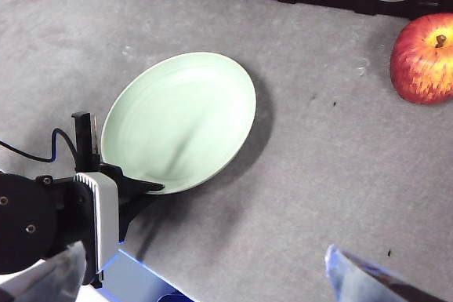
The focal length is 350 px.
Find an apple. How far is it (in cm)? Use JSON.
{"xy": [422, 52], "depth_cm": 30.3}
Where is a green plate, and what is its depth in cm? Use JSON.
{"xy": [180, 121], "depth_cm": 45.0}
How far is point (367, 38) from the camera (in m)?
0.398
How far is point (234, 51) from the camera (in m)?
0.460
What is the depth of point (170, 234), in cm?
40.1
